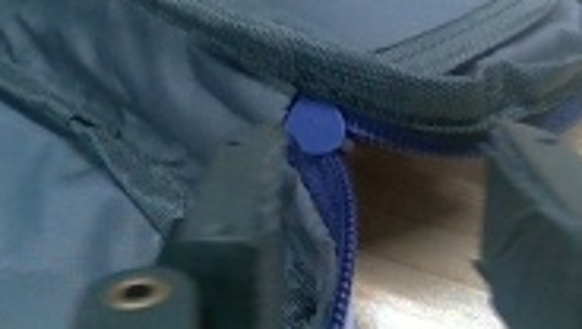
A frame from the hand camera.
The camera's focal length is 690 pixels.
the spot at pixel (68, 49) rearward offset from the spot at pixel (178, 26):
1.4 inches.
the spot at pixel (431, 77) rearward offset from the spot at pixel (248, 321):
2.0 inches.
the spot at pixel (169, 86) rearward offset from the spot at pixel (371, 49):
1.0 inches.
